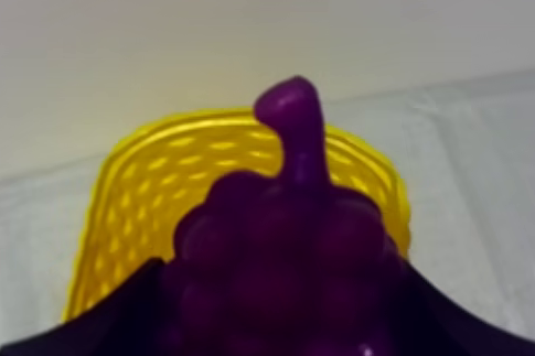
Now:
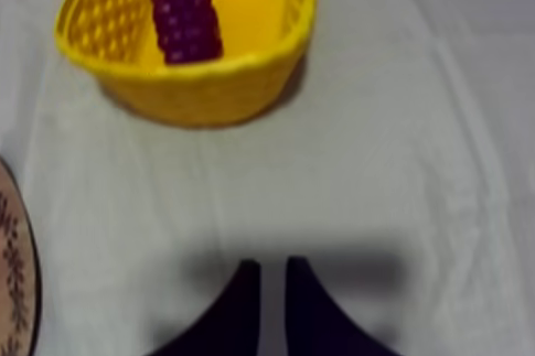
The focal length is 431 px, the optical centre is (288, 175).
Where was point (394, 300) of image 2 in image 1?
out of view
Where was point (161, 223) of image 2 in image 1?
out of view
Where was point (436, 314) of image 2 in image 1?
out of view
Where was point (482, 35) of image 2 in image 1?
out of view
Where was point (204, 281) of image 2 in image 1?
out of view
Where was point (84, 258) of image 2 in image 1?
out of view
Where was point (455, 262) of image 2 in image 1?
out of view
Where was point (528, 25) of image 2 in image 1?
out of view
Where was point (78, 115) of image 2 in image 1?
out of view
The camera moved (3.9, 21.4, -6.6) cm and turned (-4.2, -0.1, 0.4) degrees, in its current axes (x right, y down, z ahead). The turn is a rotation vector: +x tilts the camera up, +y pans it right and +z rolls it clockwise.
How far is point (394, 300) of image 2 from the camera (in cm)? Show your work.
Same point in image 1: out of view, so can't triangulate
Depth ≈ 30.0 cm
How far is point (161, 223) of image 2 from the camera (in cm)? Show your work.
Same point in image 1: out of view, so can't triangulate
Depth ≈ 31.6 cm
